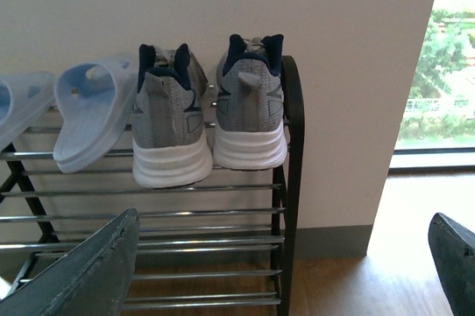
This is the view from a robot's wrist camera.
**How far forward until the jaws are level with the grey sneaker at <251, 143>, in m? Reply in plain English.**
The axial distance from the jaws to the grey sneaker at <251, 143> is 0.220m.

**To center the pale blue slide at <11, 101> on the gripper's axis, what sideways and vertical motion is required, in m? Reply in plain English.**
Aligning the claw with the pale blue slide at <11, 101> in gripper coordinates takes 0.289m to the left and 0.088m down.

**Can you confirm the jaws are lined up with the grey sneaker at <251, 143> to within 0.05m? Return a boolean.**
false

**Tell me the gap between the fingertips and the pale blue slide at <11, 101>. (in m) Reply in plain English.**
Distance from the fingertips to the pale blue slide at <11, 101>: 0.419m.

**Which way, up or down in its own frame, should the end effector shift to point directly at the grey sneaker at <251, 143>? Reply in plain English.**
To aim directly at the grey sneaker at <251, 143>, the end effector must shift, in its own frame, down.

